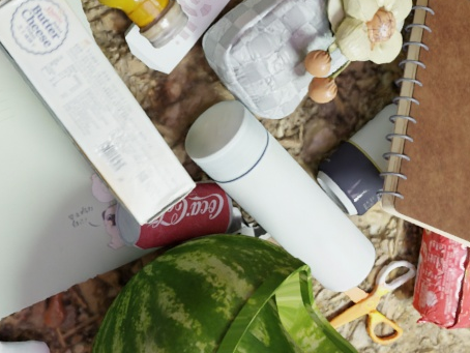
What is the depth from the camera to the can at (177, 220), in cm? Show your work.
Edges: (117, 229), (231, 204)
Physical span across the line of sight: about 10.5 cm
Span in pixels = sqrt((231 - 117)^2 + (229 - 204)^2) = 117 px
Focal length: about 950 px
Depth = focal length * physical span / span in pixels = 950 * 10.5 / 117 = 85.3 cm
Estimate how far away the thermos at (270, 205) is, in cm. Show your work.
Edges: (199, 114), (364, 279)
Physical span across the line of sight: about 21.6 cm
Span in pixels = sqrt((364 - 199)^2 + (279 - 114)^2) = 233 px
Depth = focal length * physical span / span in pixels = 950 * 21.6 / 233 = 88.1 cm
